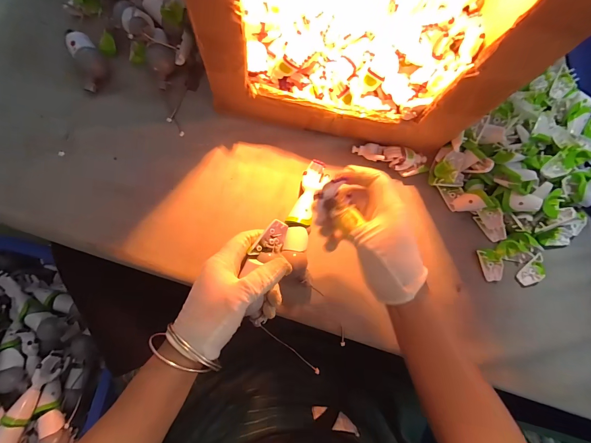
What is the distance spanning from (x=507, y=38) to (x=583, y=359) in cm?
43.1

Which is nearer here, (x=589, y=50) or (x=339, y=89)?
(x=339, y=89)

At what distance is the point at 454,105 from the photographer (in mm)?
309

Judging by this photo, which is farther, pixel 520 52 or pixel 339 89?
pixel 339 89

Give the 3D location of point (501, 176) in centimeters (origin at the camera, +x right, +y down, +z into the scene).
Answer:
(27.0, -5.9, 39.3)

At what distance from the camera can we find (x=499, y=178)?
394 millimetres

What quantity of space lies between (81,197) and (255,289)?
26.9cm

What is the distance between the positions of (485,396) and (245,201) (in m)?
0.34

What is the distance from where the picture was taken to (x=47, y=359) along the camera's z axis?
18.35 inches

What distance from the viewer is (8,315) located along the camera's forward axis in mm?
489

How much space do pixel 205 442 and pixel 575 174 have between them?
56.5 centimetres

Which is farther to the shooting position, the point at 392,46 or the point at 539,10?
the point at 392,46

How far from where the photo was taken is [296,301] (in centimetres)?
36.7

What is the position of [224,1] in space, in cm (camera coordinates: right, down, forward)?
(-5.8, -17.9, 24.4)

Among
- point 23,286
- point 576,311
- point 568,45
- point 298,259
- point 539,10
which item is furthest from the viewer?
point 23,286

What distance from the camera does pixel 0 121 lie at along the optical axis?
382 millimetres

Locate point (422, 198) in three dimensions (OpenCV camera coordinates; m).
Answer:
(0.178, -0.032, 0.417)

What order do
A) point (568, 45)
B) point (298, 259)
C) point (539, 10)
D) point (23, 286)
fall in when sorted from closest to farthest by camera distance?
1. point (539, 10)
2. point (568, 45)
3. point (298, 259)
4. point (23, 286)

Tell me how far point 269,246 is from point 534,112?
0.40 m

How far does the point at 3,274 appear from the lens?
511mm

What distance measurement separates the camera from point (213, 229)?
1.300 feet

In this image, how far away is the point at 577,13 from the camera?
20.1 centimetres

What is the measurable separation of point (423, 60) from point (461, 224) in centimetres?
22.1
